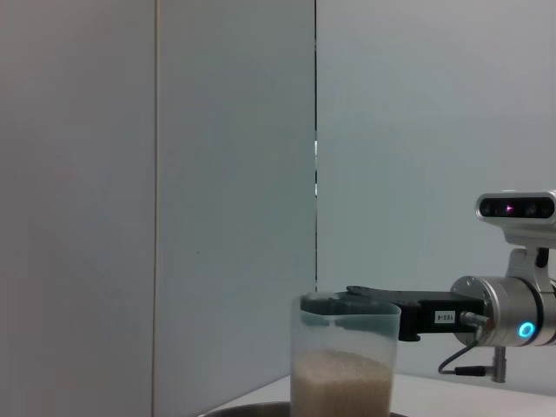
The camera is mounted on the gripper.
The distance from the camera to the surface at <234, 209> comes out to 74.9 cm.
The camera is separated from the surface at <232, 220> by 74.7 cm.
The distance from the surface at <142, 253> to the surface at <98, 194> is 8.9 cm.
From the lens, the surface at <357, 280> is about 92.0 cm away.
The camera depth at the surface at <255, 271> is 79.4 cm.
